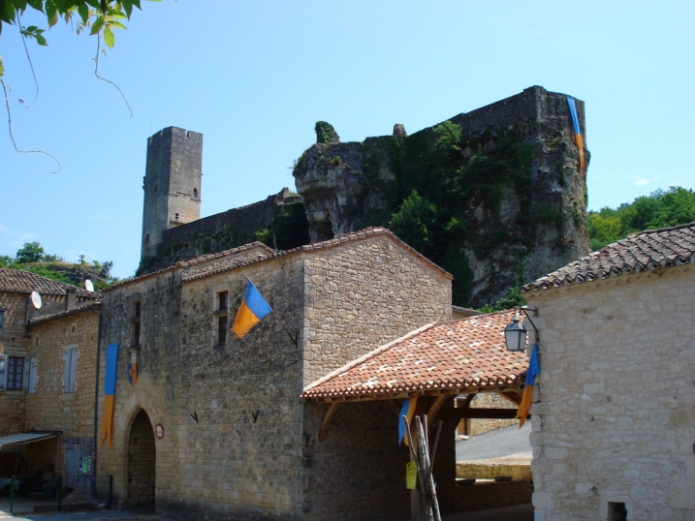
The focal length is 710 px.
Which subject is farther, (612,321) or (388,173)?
(388,173)

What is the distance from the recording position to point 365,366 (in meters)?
13.0

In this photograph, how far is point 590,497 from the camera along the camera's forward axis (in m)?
9.02

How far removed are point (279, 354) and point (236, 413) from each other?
5.75ft

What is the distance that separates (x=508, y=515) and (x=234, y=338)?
6.66 m

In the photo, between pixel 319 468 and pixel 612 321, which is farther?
pixel 319 468

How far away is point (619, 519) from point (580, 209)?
1963 cm

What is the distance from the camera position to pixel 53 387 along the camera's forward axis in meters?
21.8

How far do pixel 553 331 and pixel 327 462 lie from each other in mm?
5105

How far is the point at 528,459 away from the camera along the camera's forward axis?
727 inches

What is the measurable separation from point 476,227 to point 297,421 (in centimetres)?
1723

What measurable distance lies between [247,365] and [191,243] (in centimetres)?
3094

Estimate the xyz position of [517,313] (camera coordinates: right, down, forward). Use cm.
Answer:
(314, 98, 1311)

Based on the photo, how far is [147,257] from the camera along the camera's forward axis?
48.1 metres

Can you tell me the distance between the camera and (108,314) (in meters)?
19.3

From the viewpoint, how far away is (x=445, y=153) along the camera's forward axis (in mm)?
29988

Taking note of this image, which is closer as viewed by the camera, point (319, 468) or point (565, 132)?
point (319, 468)

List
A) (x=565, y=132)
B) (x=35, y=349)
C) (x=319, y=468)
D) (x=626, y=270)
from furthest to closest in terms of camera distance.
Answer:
(x=565, y=132)
(x=35, y=349)
(x=319, y=468)
(x=626, y=270)

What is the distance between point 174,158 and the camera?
52.1 m

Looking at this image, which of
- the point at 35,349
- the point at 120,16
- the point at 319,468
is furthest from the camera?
the point at 35,349

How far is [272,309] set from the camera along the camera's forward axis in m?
13.7

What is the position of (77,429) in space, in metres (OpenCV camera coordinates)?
(-7.63, 4.77, 20.00)

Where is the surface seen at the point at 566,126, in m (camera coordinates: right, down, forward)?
(8.56, -5.25, 27.66)
